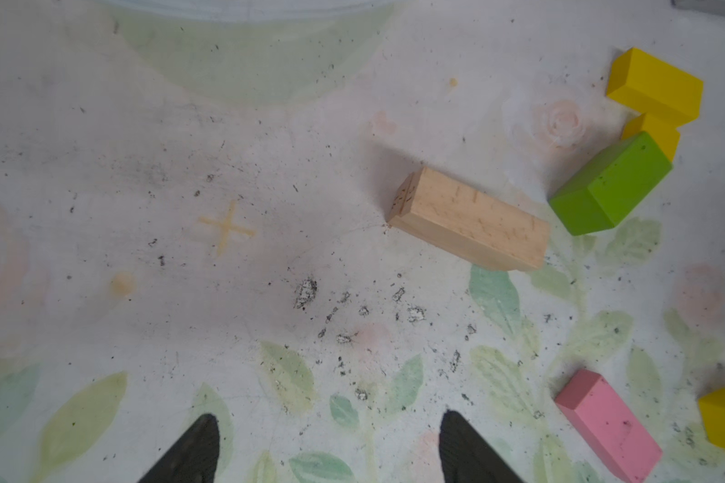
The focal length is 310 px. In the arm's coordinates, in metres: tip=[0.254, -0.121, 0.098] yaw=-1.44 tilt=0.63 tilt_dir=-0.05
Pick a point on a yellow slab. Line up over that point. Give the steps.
Yellow slab: pixel (665, 135)
Where the gripper would land: (308, 374)
Error right in the image ≈ 0.245 m
Error up in the image ≈ 0.145 m
Image right, in the arm's axes = (cos(yaw), sin(yaw)) = (cos(-1.44), sin(-1.44)) = (0.130, -0.991)
Image up, in the arm's axes = (-sin(yaw), cos(yaw)) = (0.991, 0.130)
Move = error right × image right + error up × image up = 0.245 × (0.130, -0.991) + 0.145 × (0.991, 0.130) = (0.176, -0.224) m
Goal = tip + move = (0.254, -0.121) + (0.176, -0.224) = (0.430, -0.345) m
Distance to move = √(0.176² + (-0.224)²) = 0.285 m
Lined up already (within 0.02 m)? 0.285 ≥ 0.02, so no
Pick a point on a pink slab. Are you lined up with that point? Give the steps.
Pink slab: pixel (589, 403)
Where the gripper would land: (308, 374)
Error right in the image ≈ 0.169 m
Error up in the image ≈ -0.018 m
Image right, in the arm's axes = (cos(yaw), sin(yaw)) = (cos(-1.44), sin(-1.44)) = (0.130, -0.991)
Image up, in the arm's axes = (-sin(yaw), cos(yaw)) = (0.991, 0.130)
Move = error right × image right + error up × image up = 0.169 × (0.130, -0.991) + (-0.018) × (0.991, 0.130) = (0.004, -0.170) m
Goal = tip + move = (0.254, -0.121) + (0.004, -0.170) = (0.258, -0.291) m
Distance to move = √(0.004² + (-0.170)²) = 0.170 m
Lined up (within 0.02 m)? 0.170 ≥ 0.02, so no
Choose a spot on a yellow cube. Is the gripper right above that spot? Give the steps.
Yellow cube: pixel (650, 86)
Where the gripper would land: (308, 374)
Error right in the image ≈ 0.238 m
Error up in the image ≈ 0.179 m
Image right, in the arm's axes = (cos(yaw), sin(yaw)) = (cos(-1.44), sin(-1.44)) = (0.130, -0.991)
Image up, in the arm's axes = (-sin(yaw), cos(yaw)) = (0.991, 0.130)
Move = error right × image right + error up × image up = 0.238 × (0.130, -0.991) + 0.179 × (0.991, 0.130) = (0.208, -0.213) m
Goal = tip + move = (0.254, -0.121) + (0.208, -0.213) = (0.462, -0.334) m
Distance to move = √(0.208² + (-0.213)²) = 0.298 m
Lined up (within 0.02 m)? 0.298 ≥ 0.02, so no
